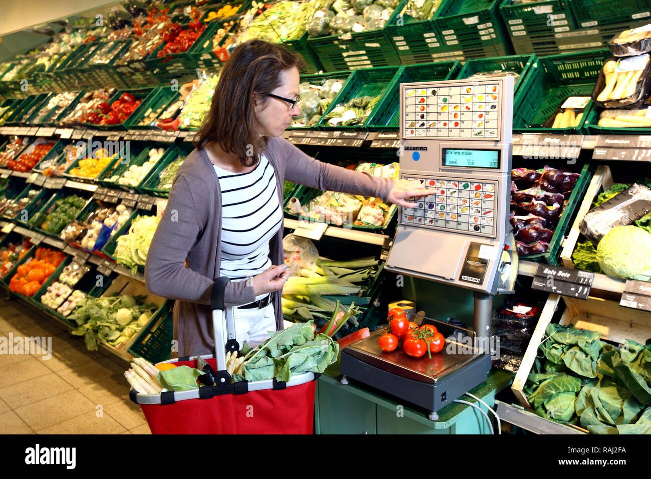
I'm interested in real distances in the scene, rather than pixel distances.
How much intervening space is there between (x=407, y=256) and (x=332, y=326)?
47cm

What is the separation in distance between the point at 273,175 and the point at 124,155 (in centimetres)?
340

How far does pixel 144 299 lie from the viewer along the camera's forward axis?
4.89 metres

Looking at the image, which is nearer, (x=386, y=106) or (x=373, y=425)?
(x=373, y=425)

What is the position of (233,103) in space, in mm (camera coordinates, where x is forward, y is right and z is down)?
(1891, -299, -442)

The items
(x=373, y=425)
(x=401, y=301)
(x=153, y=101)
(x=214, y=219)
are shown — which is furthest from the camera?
(x=153, y=101)

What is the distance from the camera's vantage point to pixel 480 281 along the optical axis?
2.08m

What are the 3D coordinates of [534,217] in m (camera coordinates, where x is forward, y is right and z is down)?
(2.36, 0.85, -0.09)

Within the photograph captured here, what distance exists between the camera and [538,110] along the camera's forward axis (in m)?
2.87

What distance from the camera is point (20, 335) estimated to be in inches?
221

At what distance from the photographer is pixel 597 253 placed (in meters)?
2.15

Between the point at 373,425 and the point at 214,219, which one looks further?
the point at 373,425

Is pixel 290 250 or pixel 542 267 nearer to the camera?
pixel 542 267

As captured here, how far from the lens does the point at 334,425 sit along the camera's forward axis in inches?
98.6

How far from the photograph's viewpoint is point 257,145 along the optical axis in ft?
6.44

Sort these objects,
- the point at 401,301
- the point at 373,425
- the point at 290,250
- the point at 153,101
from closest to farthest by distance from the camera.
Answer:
1. the point at 373,425
2. the point at 401,301
3. the point at 290,250
4. the point at 153,101

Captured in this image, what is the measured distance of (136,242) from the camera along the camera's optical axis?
416 centimetres

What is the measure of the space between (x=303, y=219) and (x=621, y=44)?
1.73m

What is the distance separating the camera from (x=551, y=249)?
2268 millimetres

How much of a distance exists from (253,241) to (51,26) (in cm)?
663

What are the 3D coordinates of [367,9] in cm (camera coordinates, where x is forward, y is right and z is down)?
(366, 27, -145)

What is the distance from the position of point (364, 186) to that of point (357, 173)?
0.23ft
